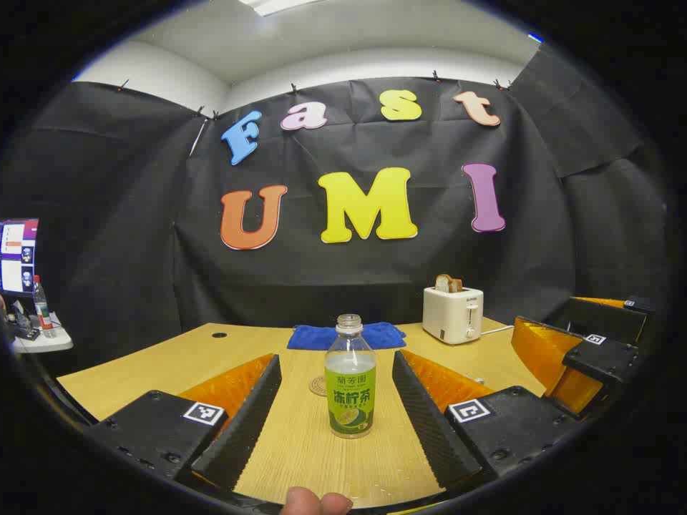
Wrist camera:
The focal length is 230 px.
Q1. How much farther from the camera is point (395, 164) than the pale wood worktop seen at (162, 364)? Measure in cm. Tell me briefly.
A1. Point (395, 164) is farther by 41.9 centimetres.

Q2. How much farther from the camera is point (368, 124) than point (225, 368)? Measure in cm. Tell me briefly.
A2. Point (368, 124) is farther by 38.8 centimetres.

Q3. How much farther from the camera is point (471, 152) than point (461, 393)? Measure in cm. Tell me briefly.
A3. Point (471, 152) is farther by 61.5 centimetres.

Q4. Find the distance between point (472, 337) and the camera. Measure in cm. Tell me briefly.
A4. Close to 47.5 centimetres.

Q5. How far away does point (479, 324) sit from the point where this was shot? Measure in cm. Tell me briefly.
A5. Looks like 48.2 centimetres.

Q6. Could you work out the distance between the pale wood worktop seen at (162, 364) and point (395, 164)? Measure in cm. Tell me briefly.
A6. About 99.8 centimetres apart.

